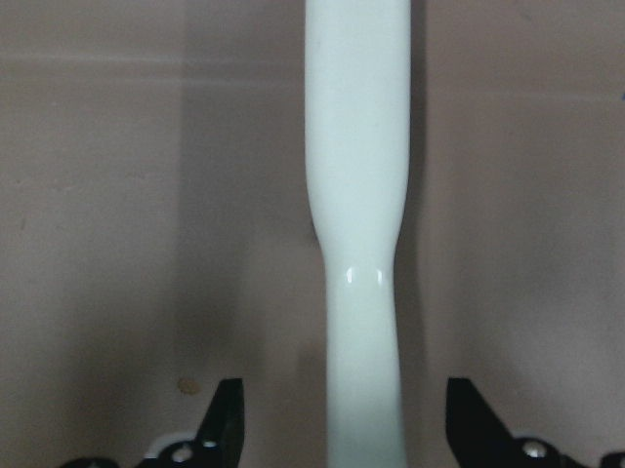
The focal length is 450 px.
Give the depth of the spot at 596,40 relative to the camera. Report lengths in cm. Don't use digits.
twenty-three centimetres
When you look at this photo, can you tell me which of the two, the spot at 449,315 or the spot at 447,408, is positioned farther away from the camera that took it?
the spot at 449,315
For this image, determine the depth of the spot at 123,440. Report lengths in cm. Don't use digits.
twenty-one centimetres
